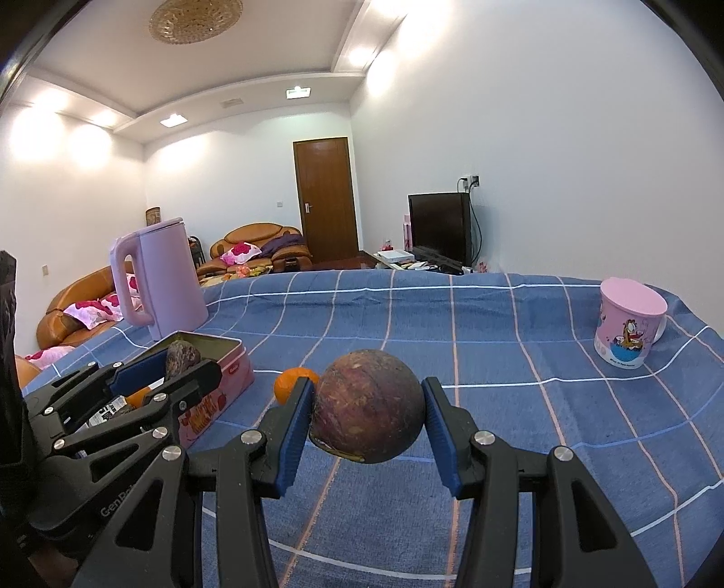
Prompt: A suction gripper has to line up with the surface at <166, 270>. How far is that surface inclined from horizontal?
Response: 89°

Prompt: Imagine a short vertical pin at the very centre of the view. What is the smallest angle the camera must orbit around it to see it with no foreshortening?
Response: 19°

